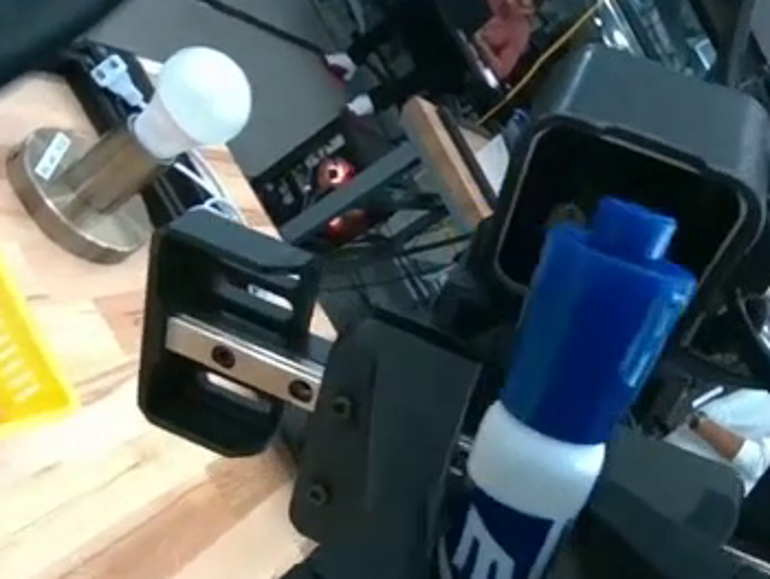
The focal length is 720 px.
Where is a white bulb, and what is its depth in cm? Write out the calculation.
Position in the image: (196, 113)
Opposite edges: (170, 159), (224, 56)
Size in pixels = sqrt((224 - 170)**2 + (159 - 56)**2) = 116 px
Actual size ~ 7.4 cm
Distance = focal length * actual size / size in pixels = 720 * 7.4 / 116 = 45.9 cm
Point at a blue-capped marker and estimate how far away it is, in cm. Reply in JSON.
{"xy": [612, 293], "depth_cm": 7.9}
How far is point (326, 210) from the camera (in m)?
2.04
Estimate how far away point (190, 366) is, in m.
0.18
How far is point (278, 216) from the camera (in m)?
2.47
